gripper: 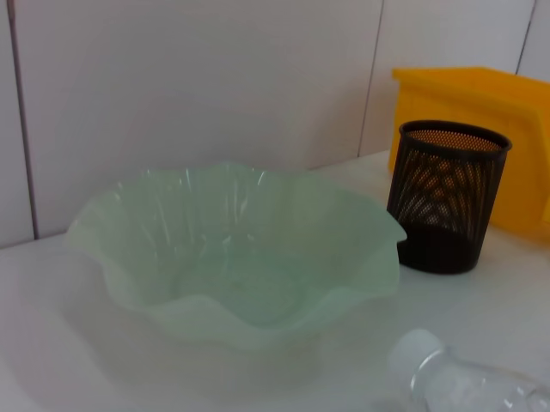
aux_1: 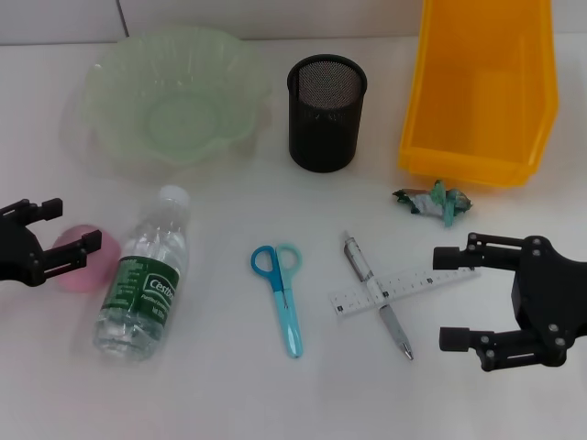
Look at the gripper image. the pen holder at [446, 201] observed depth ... 38.8 cm
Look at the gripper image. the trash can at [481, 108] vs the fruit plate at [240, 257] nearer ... the fruit plate
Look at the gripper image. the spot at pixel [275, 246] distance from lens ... 42.5 cm
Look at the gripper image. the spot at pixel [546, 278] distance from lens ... 41.9 cm
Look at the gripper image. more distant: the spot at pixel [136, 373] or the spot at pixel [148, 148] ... the spot at pixel [148, 148]
